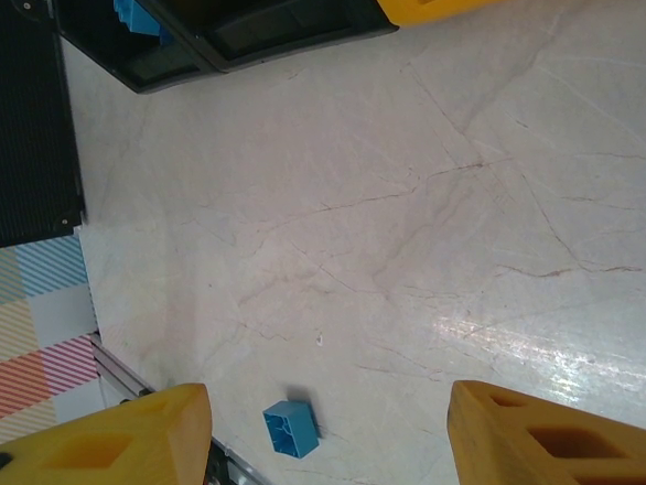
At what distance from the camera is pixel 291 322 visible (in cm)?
30.8

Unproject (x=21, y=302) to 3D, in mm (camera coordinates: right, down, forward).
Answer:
(-458, 91, 649)

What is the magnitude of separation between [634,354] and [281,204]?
0.20m

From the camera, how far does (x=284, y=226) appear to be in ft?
0.95

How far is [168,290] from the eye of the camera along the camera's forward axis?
0.45 metres

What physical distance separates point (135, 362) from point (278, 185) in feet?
1.41

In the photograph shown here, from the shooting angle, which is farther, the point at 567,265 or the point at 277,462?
the point at 277,462

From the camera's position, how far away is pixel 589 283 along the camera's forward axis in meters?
0.17

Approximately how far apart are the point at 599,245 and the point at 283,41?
16.1 centimetres

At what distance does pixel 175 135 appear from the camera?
1.209 feet

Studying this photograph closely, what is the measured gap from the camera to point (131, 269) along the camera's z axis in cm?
51.5

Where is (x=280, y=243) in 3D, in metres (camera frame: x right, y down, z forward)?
(-0.029, 0.000, 0.298)

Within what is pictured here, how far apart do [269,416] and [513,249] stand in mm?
220

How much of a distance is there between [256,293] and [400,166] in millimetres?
167

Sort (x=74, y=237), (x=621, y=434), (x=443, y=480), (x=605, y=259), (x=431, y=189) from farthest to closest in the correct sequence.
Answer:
1. (x=74, y=237)
2. (x=443, y=480)
3. (x=431, y=189)
4. (x=605, y=259)
5. (x=621, y=434)

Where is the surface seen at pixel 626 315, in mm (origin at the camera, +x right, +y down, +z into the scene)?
(112, 27, 159)

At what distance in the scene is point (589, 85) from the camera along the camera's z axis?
151mm

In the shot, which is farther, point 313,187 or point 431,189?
point 313,187

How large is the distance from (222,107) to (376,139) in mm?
141

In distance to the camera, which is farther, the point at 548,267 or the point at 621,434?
the point at 548,267

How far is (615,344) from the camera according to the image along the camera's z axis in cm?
16.4

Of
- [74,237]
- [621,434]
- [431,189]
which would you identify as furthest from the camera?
[74,237]

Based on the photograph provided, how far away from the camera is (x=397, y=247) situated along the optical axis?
22.7 centimetres
